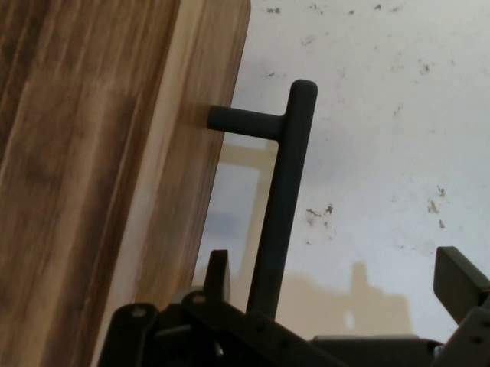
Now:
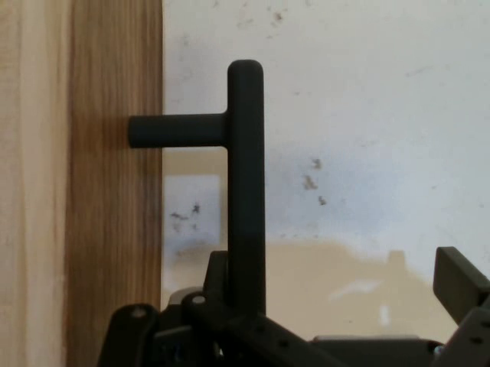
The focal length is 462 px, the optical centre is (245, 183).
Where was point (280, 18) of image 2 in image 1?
[429, 68]
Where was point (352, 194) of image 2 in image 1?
[468, 224]
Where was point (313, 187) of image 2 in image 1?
[435, 212]
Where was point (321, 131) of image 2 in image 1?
[449, 167]
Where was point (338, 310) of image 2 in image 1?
[440, 319]
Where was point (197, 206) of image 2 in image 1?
[330, 207]
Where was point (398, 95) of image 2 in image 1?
out of view
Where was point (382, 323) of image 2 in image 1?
hidden
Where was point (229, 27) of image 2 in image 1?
[384, 67]
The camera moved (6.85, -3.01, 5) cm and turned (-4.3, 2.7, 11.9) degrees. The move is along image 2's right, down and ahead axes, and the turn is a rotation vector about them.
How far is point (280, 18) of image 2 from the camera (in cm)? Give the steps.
Match in image 1: (429, 68)
Lens distortion: small
Without the rotation = (429, 68) rotated by (4.3, -2.7, -11.9) degrees = (377, -1)
Shift in x = 377 - 280 = 97 px
Pixels from centre = 377 - 245 = 132 px
Depth = (focal length × move right - pixels from centre × move ahead) / shift = (462 × 6.85 - 132 × 5) / 97 = (3164.7 - 660) / 97 = 2504.7 / 97 = 25.8 cm
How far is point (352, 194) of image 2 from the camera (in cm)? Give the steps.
Match in image 1: (468, 224)
Lens distortion: small
Without the rotation = (468, 224) rotated by (4.3, -2.7, -11.9) degrees = (442, 145)
Shift in x = 442 - 352 = 90 px
Pixels from centre = 442 - 245 = 197 px
Depth = (focal length × move right - pixels from centre × move ahead) / shift = (462 × 6.85 - 197 × 5) / 90 = (3164.7 - 985) / 90 = 2179.7 / 90 = 24.2 cm
